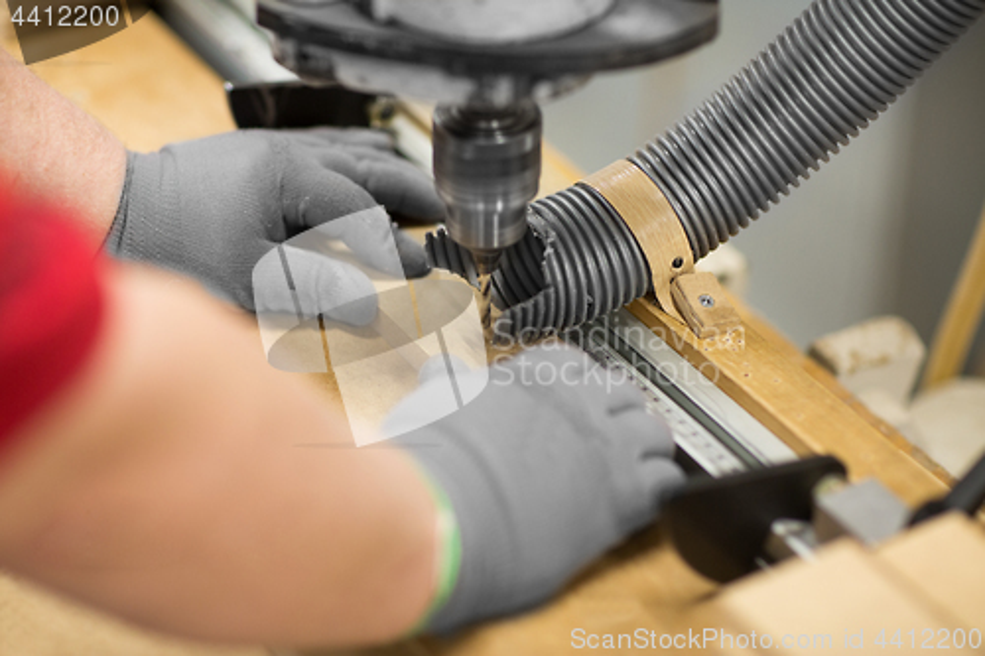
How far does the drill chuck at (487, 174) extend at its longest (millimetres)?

about 82 millimetres

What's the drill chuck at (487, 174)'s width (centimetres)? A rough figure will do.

about 5 centimetres

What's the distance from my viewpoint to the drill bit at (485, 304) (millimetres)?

about 724 millimetres

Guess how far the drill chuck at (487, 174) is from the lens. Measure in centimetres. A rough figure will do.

about 61 centimetres

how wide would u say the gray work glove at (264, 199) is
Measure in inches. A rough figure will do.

about 5 inches

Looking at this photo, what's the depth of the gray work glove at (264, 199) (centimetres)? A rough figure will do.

about 81 centimetres

